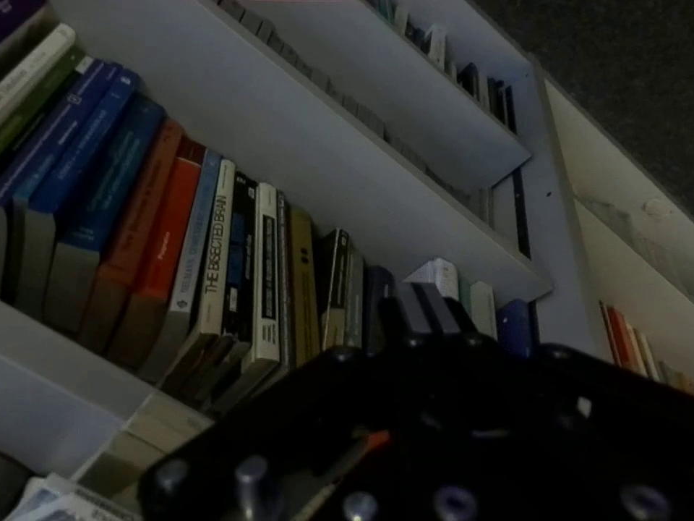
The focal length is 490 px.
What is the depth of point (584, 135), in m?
1.205
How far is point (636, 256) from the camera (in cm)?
94.2
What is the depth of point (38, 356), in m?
0.236
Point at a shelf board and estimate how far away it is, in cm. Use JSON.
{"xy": [338, 33], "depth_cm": 80.0}
